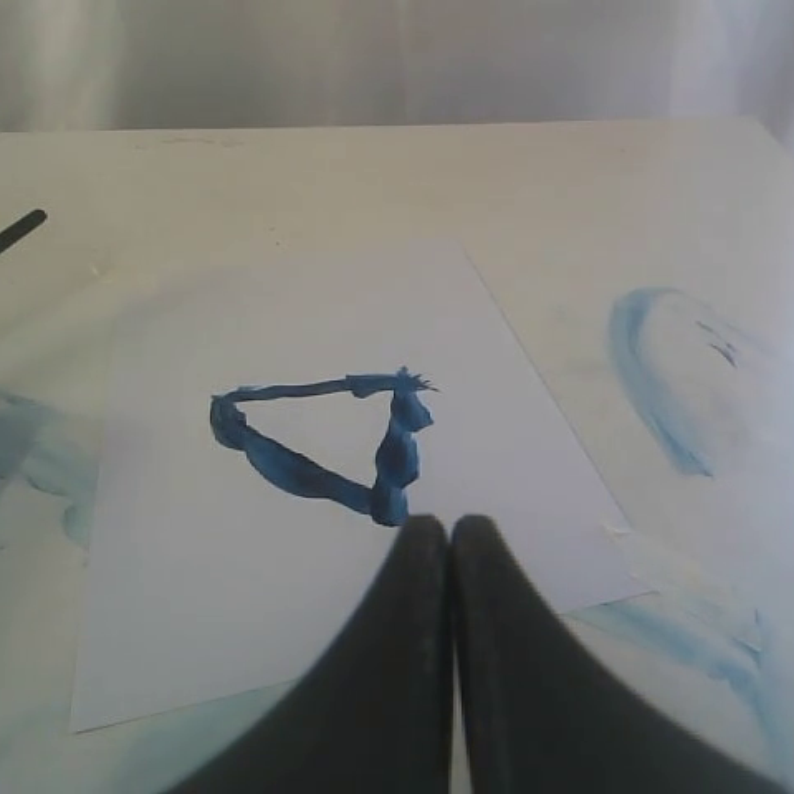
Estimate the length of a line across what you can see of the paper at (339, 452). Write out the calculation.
Real span ≈ 20.9 cm
Endpoints: (94, 513), (553, 400)
Span in pixels = √((553 − 94)² + (513 − 400)²) = 473 px
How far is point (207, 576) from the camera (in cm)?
31.0
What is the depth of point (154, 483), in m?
0.350
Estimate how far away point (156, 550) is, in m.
0.321
